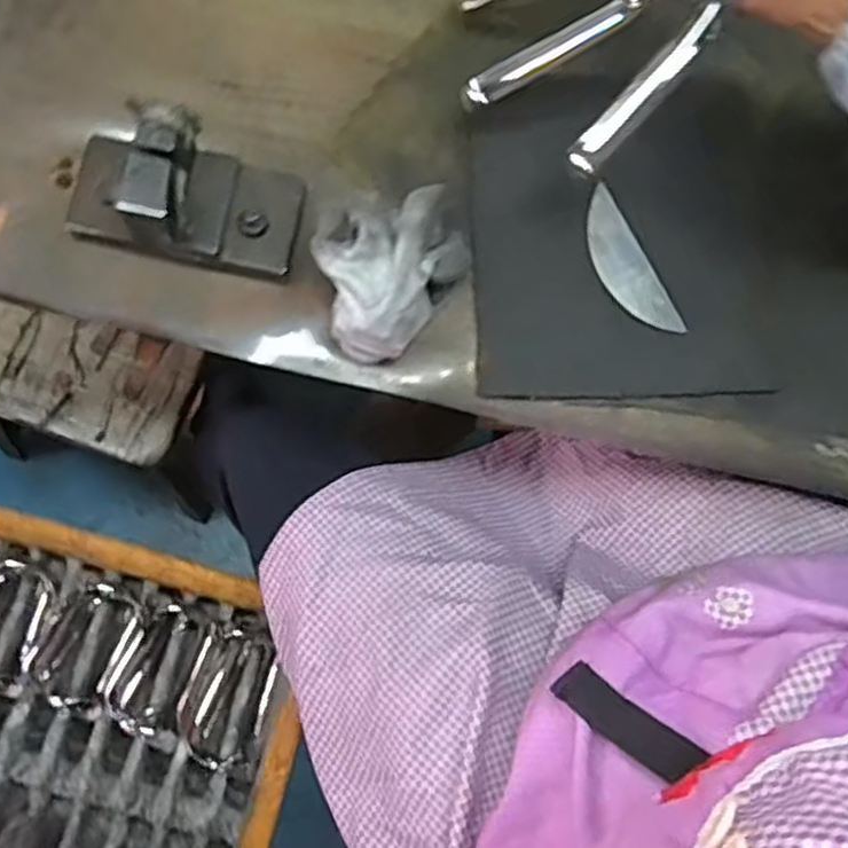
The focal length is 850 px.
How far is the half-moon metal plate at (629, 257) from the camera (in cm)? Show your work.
Opposite edges: (598, 181), (685, 333)
Physical size ≈ 10.5 cm
Size in the image = √((685 − 598)² + (333 − 181)²) = 175 px
Distance = focal length × physical size ÷ size in the image = 850 × 10.5 ÷ 175 = 51.0 cm
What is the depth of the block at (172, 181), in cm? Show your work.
Opposite edges: (81, 160), (302, 213)
Physical size ≈ 12.8 cm
Size in the image = √((302 − 81)² + (213 − 160)²) = 227 px
Distance = focal length × physical size ÷ size in the image = 850 × 12.8 ÷ 227 = 47.9 cm
